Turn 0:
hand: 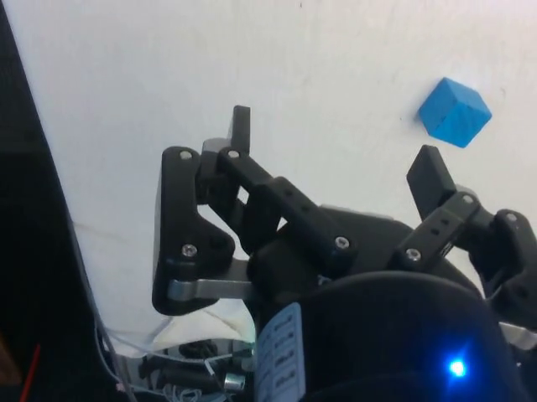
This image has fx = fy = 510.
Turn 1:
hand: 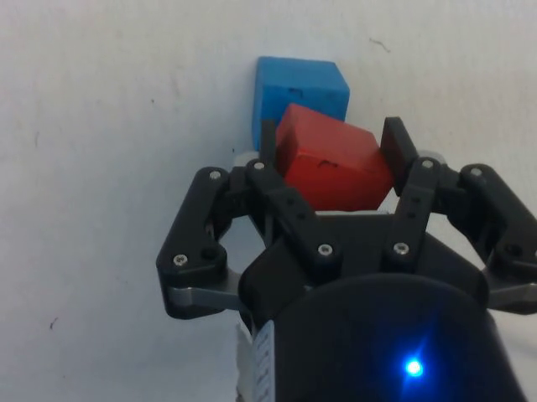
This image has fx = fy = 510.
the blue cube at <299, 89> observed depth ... 0.278 meters
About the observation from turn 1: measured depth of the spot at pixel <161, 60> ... 0.315 meters
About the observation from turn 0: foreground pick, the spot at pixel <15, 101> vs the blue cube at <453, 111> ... The blue cube at <453, 111>
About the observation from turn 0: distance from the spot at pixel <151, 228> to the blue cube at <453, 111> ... 0.427 meters
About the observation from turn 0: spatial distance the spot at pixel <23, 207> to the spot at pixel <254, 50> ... 1.116 meters
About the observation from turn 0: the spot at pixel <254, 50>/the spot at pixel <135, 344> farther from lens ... The spot at pixel <135, 344>
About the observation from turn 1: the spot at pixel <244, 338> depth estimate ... 0.452 meters
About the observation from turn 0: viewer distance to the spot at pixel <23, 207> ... 1.425 meters
